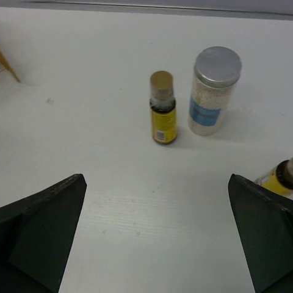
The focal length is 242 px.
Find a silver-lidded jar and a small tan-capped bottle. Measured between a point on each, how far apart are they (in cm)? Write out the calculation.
Silver-lidded jar: pixel (213, 91), depth ≈ 30.1 cm
Small tan-capped bottle: pixel (162, 108), depth ≈ 31.7 cm
Difference in the image plane ≈ 6.7 cm
Depth difference = 31.7 - 30.1 = 1.6 cm
Total distance = √(difference in the image plane² + depth difference²) = √(6.7² + 1.6²) = 6.9 cm
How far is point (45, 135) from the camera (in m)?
0.44
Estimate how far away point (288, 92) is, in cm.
44.0
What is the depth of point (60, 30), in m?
0.55
